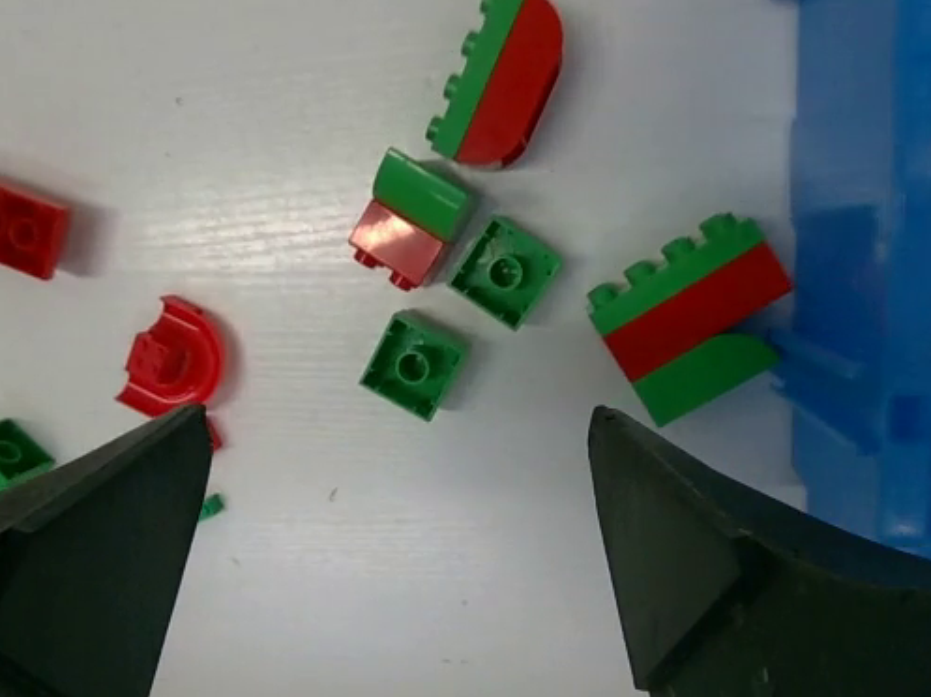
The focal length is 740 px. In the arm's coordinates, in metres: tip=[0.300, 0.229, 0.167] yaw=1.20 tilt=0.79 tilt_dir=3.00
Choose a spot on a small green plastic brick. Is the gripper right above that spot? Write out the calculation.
Small green plastic brick: at (506, 272)
Where the gripper would land: (494, 340)
Error right in the image: about 0.006 m
Error up in the image: about 0.028 m
Image right, in the arm's axes = (cos(yaw), sin(yaw)) = (cos(1.20), sin(1.20)) = (0.362, 0.932)
Image up, in the arm's axes = (-sin(yaw), cos(yaw)) = (-0.932, 0.362)
Move = error right * image right + error up * image up = 0.006 * (0.362, 0.932) + 0.028 * (-0.932, 0.362) = (-0.024, 0.016) m
Goal = tip + move = (0.300, 0.229) + (-0.024, 0.016) = (0.276, 0.245) m
Length of the move = sqrt((-0.024)^2 + 0.016^2) = 0.029 m
Lined up (within 0.02 m)? 0.029 >= 0.02, so no
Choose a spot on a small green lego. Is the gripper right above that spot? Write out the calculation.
Small green lego: at (418, 195)
Where the gripper would land: (494, 340)
Error right in the image: about -0.021 m
Error up in the image: about 0.054 m
Image right, in the arm's axes = (cos(yaw), sin(yaw)) = (cos(1.20), sin(1.20)) = (0.362, 0.932)
Image up, in the arm's axes = (-sin(yaw), cos(yaw)) = (-0.932, 0.362)
Move = error right * image right + error up * image up = -0.021 * (0.362, 0.932) + 0.054 * (-0.932, 0.362) = (-0.058, 0.000) m
Goal = tip + move = (0.300, 0.229) + (-0.058, 0.000) = (0.242, 0.229) m
Length of the move = sqrt((-0.058)^2 + 0.000^2) = 0.058 m
Lined up (within 0.02 m)? 0.058 >= 0.02, so no
